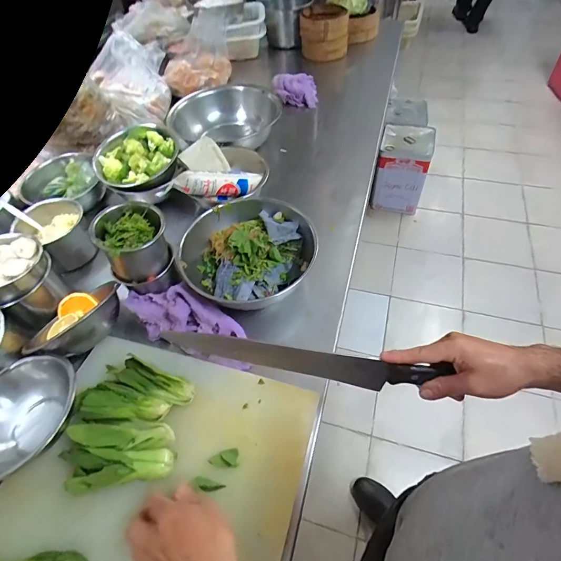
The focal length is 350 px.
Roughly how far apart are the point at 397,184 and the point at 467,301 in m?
0.685

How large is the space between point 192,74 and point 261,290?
76.6 cm

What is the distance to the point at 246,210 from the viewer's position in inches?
25.02

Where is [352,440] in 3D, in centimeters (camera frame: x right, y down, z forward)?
(25.9, 57.1, 125.7)

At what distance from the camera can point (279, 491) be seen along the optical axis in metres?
0.412

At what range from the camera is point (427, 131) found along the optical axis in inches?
68.69

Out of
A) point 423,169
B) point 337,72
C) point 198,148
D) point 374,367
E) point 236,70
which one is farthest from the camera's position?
point 423,169

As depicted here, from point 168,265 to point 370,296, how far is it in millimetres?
1207

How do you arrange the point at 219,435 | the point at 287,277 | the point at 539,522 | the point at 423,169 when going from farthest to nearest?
the point at 423,169 > the point at 287,277 > the point at 219,435 > the point at 539,522

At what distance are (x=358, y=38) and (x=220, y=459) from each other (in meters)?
1.289

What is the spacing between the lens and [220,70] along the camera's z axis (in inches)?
41.91

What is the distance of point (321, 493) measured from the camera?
46.07 inches

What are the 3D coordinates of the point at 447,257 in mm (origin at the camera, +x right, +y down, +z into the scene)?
(833, -117, 1754)

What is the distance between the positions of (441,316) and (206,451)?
1398mm

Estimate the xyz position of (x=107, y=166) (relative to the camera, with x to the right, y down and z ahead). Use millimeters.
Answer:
(-344, -227, 699)

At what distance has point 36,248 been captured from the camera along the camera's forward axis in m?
0.554

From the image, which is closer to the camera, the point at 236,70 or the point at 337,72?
the point at 337,72

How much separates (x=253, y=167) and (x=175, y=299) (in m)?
0.351

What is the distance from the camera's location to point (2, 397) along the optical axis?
0.447m

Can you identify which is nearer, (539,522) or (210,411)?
(539,522)

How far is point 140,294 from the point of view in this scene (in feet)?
1.811

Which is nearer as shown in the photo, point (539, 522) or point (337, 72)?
point (539, 522)

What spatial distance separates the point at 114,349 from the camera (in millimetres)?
535
